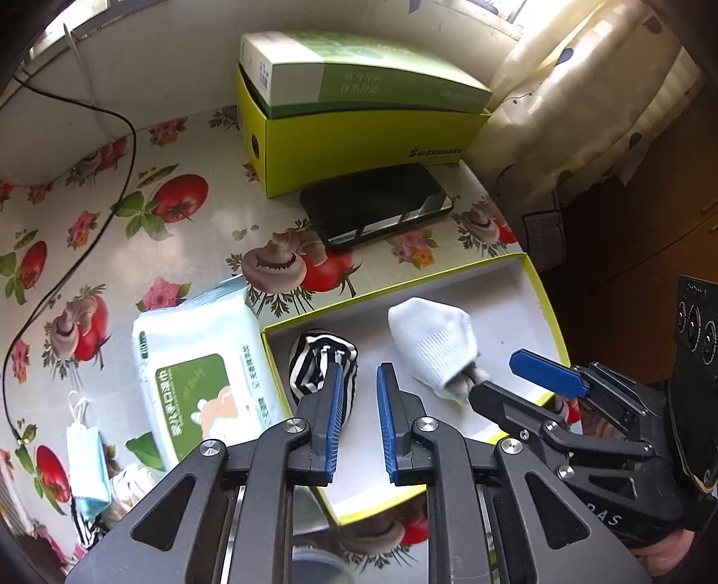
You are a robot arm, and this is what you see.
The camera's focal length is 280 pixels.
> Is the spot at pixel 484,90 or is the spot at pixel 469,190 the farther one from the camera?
spot at pixel 469,190
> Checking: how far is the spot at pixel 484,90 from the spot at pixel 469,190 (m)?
0.144
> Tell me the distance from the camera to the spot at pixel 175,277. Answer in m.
0.209
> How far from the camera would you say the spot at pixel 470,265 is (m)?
0.239
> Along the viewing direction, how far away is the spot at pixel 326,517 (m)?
0.152
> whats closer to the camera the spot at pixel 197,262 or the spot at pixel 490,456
spot at pixel 490,456
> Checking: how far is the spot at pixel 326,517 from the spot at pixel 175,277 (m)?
0.233
